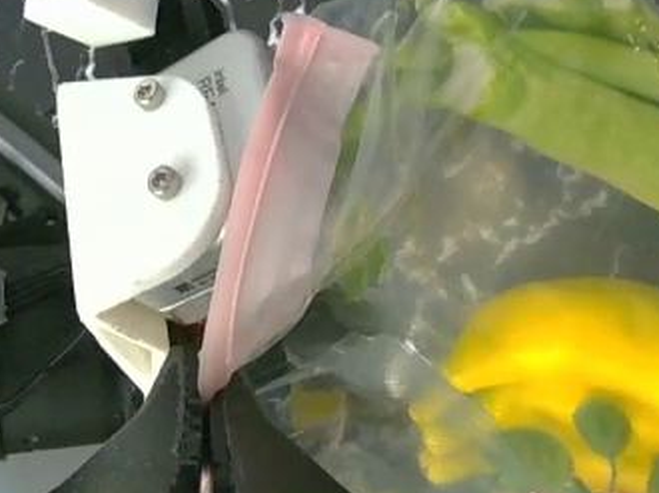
Query: distance from camera to the point at (54,334) in centimeters? Tell me briefly.
Result: The depth is 18.6 cm.
Query: Looking at this photo, what's the depth of the point at (110,34) in centimeters? Tell me briefly.
Result: Around 14.1 cm.
Query: depth of the point at (216,386)
Measure in centimeters. Tell me briefly.
Result: Looks like 12.2 cm.
